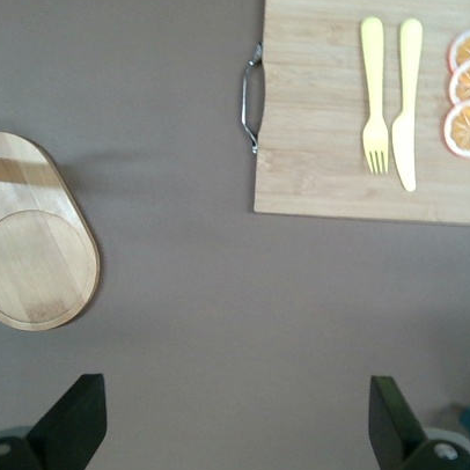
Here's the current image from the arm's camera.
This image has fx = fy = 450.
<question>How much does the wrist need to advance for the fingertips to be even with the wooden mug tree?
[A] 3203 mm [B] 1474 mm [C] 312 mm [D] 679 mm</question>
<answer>[C] 312 mm</answer>
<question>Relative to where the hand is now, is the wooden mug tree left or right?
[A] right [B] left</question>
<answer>[B] left</answer>
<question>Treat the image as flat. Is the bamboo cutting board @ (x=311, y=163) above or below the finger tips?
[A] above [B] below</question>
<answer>[A] above</answer>
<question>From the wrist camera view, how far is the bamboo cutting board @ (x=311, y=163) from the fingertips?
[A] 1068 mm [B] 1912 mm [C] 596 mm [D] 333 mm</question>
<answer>[D] 333 mm</answer>
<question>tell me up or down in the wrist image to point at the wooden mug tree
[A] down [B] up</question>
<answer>[B] up</answer>
